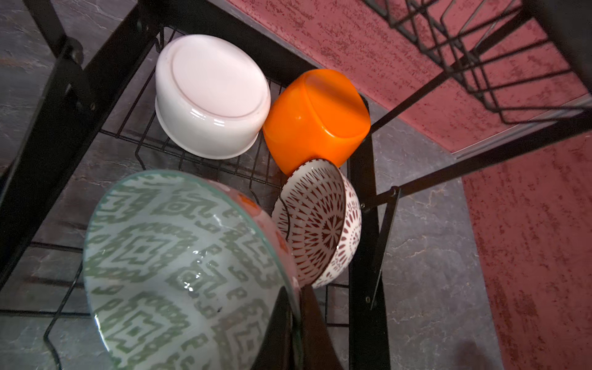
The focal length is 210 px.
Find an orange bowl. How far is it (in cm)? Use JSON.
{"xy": [315, 118], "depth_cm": 19.6}
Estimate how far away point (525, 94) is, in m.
0.421
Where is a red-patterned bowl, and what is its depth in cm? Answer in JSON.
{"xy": [320, 227], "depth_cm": 23.1}
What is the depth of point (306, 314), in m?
0.070
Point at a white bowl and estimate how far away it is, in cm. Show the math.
Position in the image: (211, 96)
Edge pixels: (183, 149), (232, 44)
Size in pixels = √((232 − 183)² + (149 − 44)²) = 116 px
Physical size ≈ 10.8 cm
Depth = focal length × physical size / size in pixels = 210 × 10.8 / 116 = 19.6 cm
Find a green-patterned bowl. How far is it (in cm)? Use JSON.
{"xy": [179, 269], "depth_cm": 13.8}
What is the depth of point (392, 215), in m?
0.209
